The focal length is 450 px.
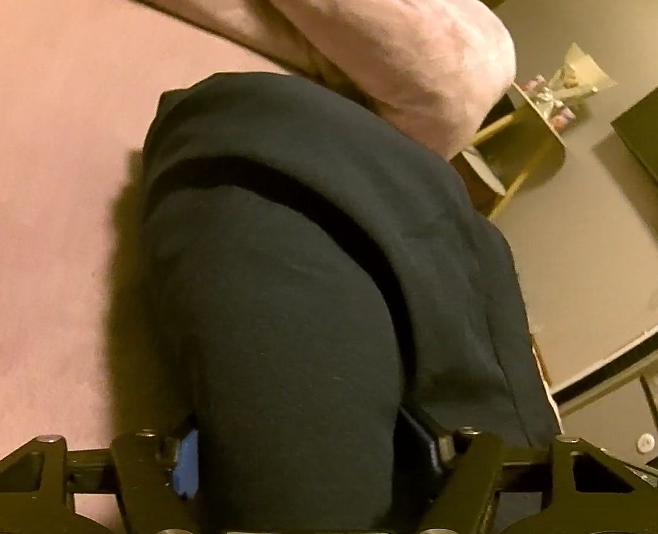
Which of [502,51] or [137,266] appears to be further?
[502,51]

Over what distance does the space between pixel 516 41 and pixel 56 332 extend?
2.794 m

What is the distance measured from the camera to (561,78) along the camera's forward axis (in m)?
1.645

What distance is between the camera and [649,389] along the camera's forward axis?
1.113 m

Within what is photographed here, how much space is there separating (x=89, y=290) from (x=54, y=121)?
0.138 metres

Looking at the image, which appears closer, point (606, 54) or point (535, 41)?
point (606, 54)

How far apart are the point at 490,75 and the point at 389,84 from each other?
0.577ft

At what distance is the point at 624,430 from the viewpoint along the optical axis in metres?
1.143

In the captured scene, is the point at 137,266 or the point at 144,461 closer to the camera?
the point at 144,461

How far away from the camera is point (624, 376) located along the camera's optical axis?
1.303m

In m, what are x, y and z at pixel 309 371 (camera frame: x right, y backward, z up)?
(-0.005, -0.126, -0.030)

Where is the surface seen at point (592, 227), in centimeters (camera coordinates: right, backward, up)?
(113.7, -167.6, 18.5)

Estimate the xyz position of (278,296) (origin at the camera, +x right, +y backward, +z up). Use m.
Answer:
(-0.016, -0.138, -0.009)

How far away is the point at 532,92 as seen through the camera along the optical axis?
1.702 meters

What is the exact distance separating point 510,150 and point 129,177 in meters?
2.145

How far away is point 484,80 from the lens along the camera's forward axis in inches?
23.79

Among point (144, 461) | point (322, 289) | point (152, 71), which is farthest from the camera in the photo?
point (152, 71)

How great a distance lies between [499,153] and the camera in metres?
2.111

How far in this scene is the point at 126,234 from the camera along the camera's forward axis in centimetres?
24.1

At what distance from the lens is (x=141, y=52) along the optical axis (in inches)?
14.49

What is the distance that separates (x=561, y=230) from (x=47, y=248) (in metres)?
1.996

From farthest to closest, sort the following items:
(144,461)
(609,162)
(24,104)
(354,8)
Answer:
1. (609,162)
2. (354,8)
3. (24,104)
4. (144,461)

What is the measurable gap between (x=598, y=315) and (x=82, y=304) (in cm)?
183.3
